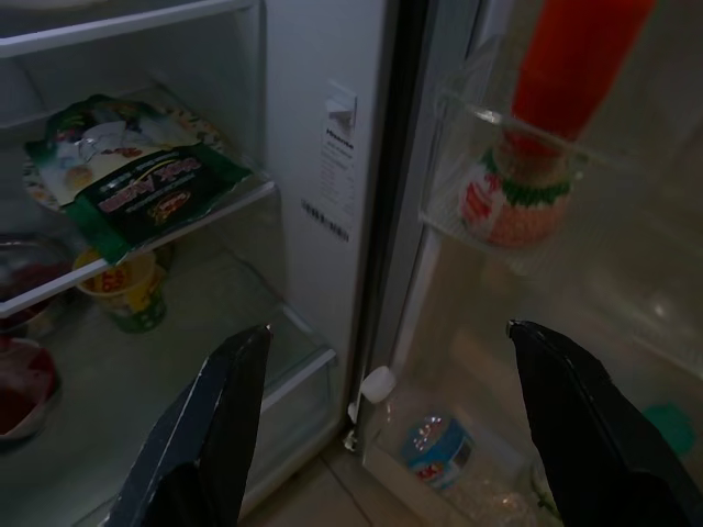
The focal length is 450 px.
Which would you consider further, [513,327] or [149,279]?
[149,279]

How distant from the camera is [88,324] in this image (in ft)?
1.85

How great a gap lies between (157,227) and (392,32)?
25.8 centimetres

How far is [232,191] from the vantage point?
0.43 metres

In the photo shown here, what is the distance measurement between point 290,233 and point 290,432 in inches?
12.64

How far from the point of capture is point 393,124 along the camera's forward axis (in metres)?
0.32

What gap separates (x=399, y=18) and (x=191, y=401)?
26.5 cm

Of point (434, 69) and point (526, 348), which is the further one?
point (434, 69)

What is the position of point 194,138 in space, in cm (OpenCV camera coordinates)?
(-16.4, -12.0, 46.2)

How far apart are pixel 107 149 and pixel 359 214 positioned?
0.25 m

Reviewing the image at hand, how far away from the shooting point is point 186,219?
1.325ft

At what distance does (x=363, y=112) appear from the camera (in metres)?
0.32

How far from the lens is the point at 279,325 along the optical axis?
633 millimetres

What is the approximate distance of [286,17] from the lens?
0.33m

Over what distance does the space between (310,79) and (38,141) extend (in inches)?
11.14

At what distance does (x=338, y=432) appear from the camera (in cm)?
74.3

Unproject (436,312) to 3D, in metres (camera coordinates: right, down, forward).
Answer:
(0.075, 0.052, 0.390)

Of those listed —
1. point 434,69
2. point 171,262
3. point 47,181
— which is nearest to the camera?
point 434,69

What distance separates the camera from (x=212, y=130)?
489 mm

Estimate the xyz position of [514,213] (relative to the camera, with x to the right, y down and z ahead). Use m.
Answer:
(0.070, -0.017, 0.189)

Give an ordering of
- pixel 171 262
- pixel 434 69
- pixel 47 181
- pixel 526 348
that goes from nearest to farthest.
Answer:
pixel 526 348, pixel 434 69, pixel 47 181, pixel 171 262

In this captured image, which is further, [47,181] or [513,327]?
[47,181]

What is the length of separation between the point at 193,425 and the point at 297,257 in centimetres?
44.6
